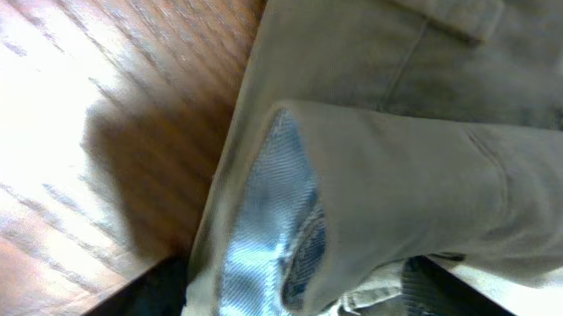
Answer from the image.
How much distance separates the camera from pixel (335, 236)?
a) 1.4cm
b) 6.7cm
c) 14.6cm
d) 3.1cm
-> b
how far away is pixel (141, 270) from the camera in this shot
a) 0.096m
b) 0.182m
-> a
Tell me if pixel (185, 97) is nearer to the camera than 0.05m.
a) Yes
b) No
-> b
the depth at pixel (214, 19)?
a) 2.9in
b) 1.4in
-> a
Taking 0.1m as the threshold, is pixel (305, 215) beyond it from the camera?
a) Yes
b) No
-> b
